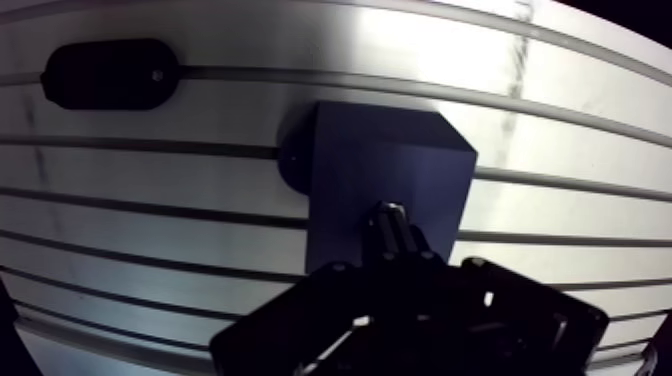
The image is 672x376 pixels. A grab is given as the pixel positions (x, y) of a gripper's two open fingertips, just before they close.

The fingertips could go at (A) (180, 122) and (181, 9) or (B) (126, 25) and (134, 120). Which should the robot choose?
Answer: B

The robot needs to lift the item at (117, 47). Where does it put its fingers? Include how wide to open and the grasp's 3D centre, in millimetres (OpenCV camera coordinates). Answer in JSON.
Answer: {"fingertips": [[110, 132], [121, 12]], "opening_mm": 82, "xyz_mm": [-134, -76, 214]}

